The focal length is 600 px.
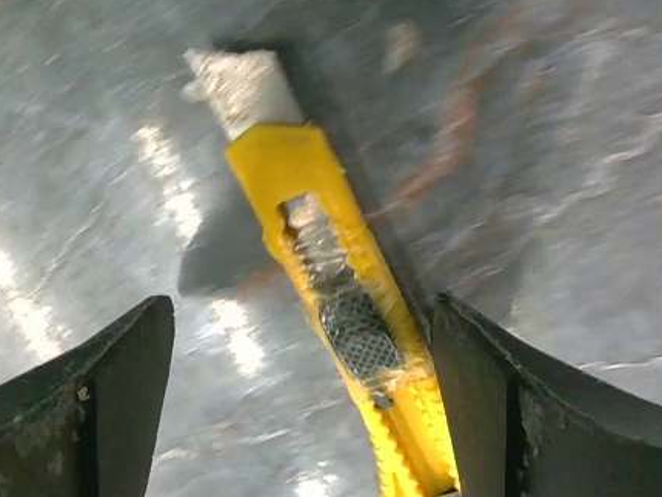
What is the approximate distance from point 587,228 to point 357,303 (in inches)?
2.22

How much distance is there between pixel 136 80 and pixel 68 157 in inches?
1.09

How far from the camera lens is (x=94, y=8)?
0.438 ft

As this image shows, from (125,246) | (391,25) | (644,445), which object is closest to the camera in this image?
(644,445)

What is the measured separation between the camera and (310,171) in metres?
0.136

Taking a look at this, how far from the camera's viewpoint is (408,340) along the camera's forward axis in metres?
0.151

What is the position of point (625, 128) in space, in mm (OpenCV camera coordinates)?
(65, -26, 133)

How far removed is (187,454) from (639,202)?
0.141 meters

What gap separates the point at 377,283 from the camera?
5.69 inches

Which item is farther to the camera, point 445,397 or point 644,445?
point 445,397

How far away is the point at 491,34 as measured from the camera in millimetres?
129

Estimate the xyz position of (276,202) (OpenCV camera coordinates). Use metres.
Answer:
(-0.013, -0.011, 0.138)

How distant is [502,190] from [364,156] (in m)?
0.033

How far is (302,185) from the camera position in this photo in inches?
5.38

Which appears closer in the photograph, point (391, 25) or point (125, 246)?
point (391, 25)

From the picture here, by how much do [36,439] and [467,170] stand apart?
0.104 meters

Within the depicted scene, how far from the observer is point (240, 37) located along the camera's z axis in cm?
13.3

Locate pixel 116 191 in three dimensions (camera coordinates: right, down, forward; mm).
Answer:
(-54, -14, 150)

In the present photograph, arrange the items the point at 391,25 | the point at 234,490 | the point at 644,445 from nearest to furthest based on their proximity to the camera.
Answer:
the point at 644,445, the point at 391,25, the point at 234,490

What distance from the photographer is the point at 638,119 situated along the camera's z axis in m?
0.132

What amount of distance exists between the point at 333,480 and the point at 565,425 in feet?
0.379

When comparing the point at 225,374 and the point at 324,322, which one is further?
the point at 225,374

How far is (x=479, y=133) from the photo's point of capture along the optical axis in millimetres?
137
